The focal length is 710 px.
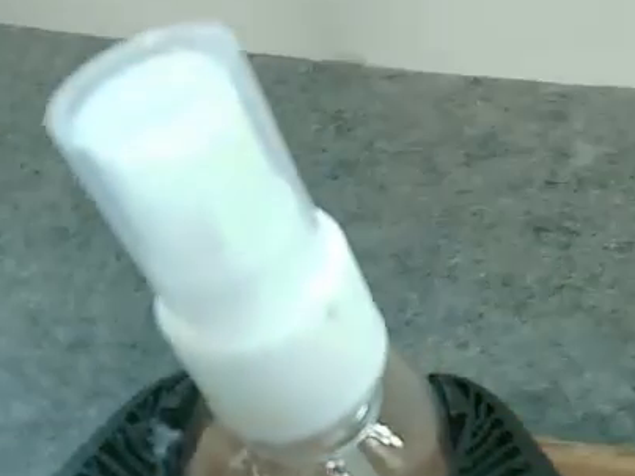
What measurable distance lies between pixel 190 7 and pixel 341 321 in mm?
245

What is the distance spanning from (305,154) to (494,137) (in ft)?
0.23

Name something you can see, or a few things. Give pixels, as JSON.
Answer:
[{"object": "clear bottle", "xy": [267, 347]}]

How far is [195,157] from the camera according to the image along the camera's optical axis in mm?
79

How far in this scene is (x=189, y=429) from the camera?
0.11 metres

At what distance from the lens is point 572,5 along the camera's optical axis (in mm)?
245

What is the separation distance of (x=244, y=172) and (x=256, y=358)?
0.02 m

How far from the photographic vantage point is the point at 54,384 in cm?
22.4

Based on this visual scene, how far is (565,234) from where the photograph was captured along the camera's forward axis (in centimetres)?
22.9

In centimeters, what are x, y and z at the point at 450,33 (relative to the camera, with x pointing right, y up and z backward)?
(5.1, 7.8, -27.0)

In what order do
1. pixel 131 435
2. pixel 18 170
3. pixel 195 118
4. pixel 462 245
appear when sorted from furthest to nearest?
1. pixel 18 170
2. pixel 462 245
3. pixel 131 435
4. pixel 195 118

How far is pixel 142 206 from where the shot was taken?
79 millimetres

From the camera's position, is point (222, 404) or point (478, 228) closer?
point (222, 404)

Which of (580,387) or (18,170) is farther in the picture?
(18,170)

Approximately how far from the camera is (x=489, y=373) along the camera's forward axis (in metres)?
0.20

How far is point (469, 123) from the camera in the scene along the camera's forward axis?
265 mm

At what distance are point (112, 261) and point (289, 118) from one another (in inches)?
3.47

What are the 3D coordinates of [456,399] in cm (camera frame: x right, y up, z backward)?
(2.2, -2.5, -10.9)
